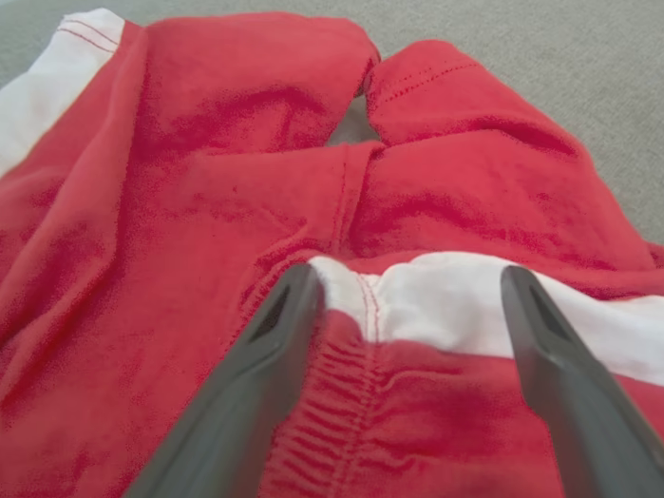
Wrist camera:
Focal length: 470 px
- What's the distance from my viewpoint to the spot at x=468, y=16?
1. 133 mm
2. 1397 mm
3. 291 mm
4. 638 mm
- 3.
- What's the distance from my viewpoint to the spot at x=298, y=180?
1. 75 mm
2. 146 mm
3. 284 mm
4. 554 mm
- 2.
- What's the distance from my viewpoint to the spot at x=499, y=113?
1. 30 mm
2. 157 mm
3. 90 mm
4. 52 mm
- 2.
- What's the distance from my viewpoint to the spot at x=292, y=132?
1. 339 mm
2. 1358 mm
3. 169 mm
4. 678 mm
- 3.
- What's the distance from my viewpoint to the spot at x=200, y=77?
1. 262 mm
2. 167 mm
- 2.
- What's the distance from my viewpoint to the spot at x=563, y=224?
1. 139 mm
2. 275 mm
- 1.
